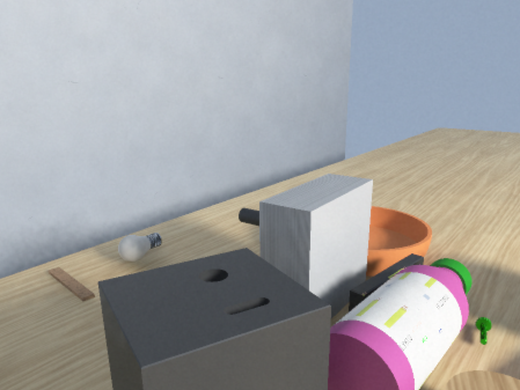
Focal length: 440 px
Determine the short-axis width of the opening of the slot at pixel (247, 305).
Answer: 7 millimetres
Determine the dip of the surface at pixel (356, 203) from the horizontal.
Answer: 90°
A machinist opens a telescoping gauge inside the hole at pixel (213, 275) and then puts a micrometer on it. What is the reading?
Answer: 14 millimetres
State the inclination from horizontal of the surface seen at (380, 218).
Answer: 79°
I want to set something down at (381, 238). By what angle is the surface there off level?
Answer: 0°
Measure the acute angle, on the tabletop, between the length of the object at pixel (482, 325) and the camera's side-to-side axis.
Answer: 64°
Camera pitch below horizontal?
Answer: 16°
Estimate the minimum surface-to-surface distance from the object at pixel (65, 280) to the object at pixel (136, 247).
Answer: 45 millimetres
